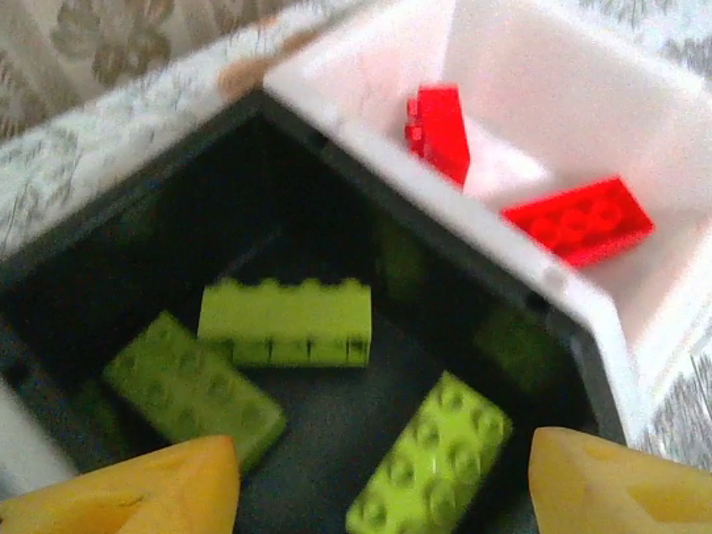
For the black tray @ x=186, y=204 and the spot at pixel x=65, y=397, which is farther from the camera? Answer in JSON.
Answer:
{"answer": "black tray @ x=186, y=204"}
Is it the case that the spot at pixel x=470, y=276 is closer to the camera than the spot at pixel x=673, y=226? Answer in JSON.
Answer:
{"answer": true}
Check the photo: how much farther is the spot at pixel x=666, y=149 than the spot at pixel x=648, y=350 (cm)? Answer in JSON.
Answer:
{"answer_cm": 3.5}
